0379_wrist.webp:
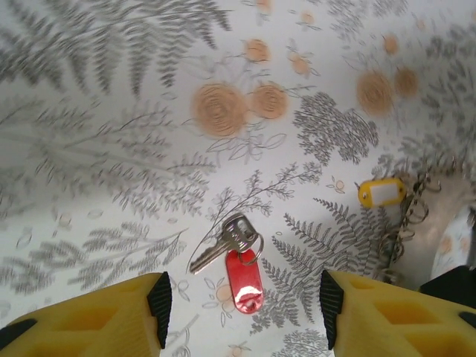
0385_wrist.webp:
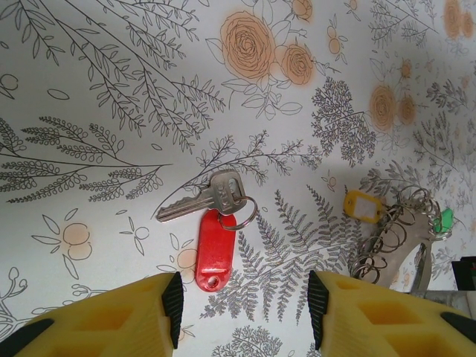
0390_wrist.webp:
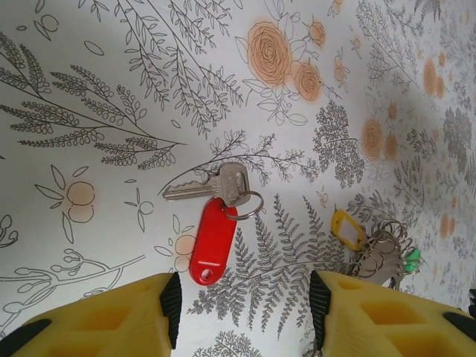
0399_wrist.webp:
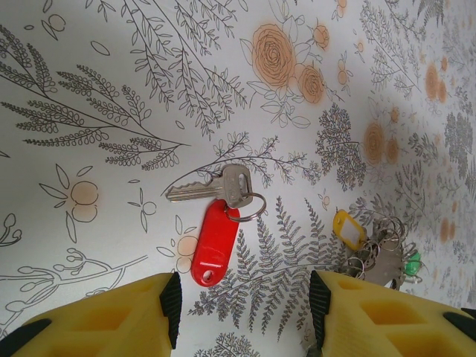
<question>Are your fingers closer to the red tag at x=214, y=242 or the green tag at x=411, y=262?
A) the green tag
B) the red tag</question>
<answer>B</answer>
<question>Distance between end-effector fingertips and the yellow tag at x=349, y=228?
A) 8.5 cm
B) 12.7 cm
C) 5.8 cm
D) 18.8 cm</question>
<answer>D</answer>
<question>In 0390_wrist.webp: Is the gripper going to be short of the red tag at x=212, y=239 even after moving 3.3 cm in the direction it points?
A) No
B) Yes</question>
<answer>B</answer>
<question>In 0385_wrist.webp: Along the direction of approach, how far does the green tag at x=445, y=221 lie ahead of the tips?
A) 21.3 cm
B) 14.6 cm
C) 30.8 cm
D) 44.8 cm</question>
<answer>A</answer>
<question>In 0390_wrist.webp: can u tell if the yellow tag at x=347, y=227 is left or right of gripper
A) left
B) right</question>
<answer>B</answer>
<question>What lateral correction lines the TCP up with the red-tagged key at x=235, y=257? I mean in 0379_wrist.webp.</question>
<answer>left by 0.6 cm</answer>
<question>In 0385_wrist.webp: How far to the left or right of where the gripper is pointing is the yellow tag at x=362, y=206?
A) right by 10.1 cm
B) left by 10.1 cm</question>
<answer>A</answer>
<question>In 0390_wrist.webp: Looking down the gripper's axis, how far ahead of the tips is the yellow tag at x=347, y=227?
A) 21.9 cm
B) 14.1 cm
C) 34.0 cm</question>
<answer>B</answer>
